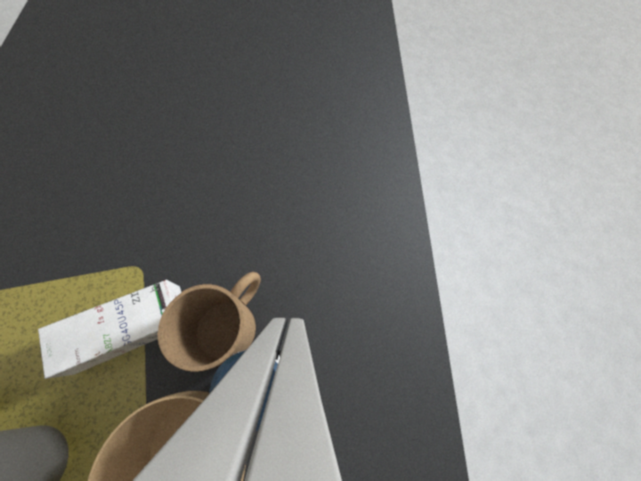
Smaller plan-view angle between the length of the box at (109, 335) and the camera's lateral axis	25°
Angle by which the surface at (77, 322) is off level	0°
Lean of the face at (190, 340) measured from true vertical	1°
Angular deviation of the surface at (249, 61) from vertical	90°
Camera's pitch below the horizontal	69°
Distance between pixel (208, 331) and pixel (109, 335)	95 mm
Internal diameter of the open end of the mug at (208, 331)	66 mm
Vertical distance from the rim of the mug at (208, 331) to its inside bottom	90 mm
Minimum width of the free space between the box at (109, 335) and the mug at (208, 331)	5 mm
